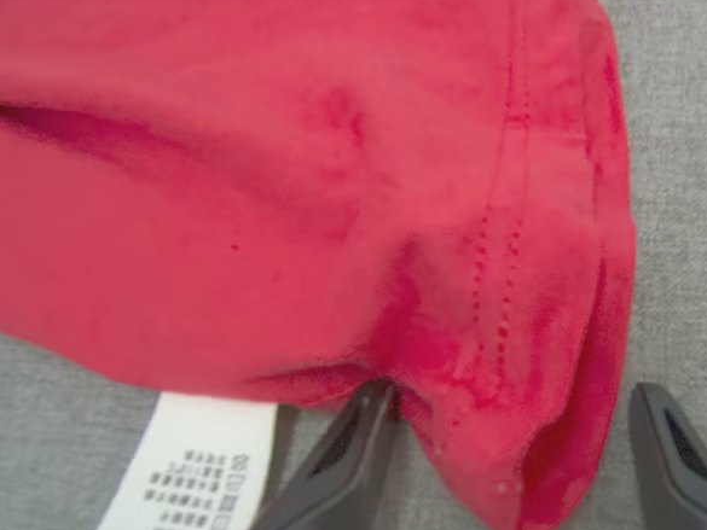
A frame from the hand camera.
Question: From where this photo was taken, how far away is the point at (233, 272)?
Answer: 122 mm

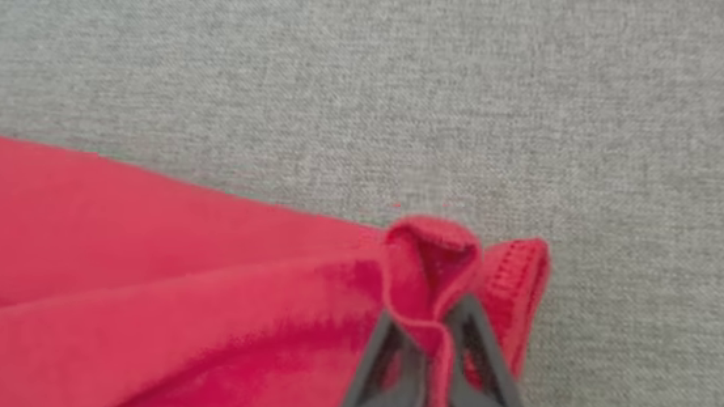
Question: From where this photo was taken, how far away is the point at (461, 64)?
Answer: 156 mm

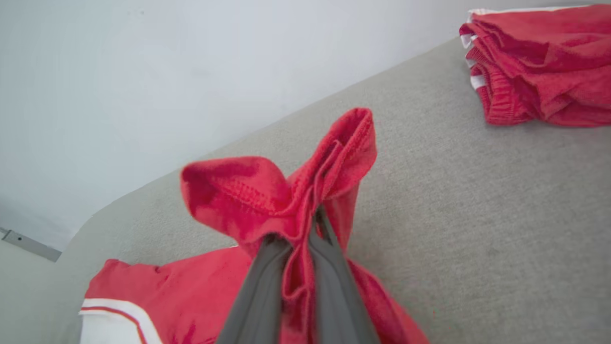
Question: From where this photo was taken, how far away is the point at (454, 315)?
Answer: 144 mm

